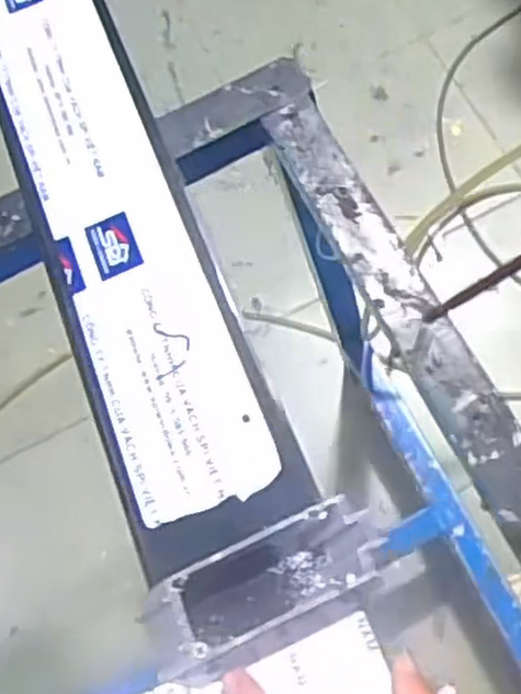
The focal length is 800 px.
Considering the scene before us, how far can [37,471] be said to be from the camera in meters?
1.422

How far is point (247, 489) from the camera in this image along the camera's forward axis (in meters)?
0.470

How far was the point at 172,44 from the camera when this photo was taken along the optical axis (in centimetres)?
166.3

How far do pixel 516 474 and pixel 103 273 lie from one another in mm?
292

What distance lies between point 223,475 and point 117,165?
8.82 inches

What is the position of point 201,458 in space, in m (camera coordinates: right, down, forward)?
(-0.034, 0.064, 0.483)

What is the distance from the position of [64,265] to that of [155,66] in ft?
4.096

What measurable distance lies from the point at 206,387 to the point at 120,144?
18.5 cm

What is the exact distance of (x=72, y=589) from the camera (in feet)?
4.591

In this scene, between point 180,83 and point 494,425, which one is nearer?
point 494,425

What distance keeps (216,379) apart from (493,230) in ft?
3.365

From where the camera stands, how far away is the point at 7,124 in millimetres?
590

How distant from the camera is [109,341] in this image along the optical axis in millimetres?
519

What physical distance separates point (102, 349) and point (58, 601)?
0.993 meters

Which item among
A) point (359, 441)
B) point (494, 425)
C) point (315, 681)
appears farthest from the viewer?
point (359, 441)

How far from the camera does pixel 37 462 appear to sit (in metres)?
1.426

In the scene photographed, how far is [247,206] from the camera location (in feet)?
4.695

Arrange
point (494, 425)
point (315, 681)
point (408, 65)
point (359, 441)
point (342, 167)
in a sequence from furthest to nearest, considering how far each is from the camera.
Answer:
1. point (408, 65)
2. point (359, 441)
3. point (342, 167)
4. point (494, 425)
5. point (315, 681)

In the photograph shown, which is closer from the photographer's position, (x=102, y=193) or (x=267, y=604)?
(x=267, y=604)

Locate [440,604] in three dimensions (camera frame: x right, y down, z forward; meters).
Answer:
(0.279, 0.397, 1.260)

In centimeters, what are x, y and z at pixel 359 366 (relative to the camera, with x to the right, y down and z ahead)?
(14.2, 2.8, 115.5)

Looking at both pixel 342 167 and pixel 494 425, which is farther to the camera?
pixel 342 167

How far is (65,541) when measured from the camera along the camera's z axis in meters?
1.408
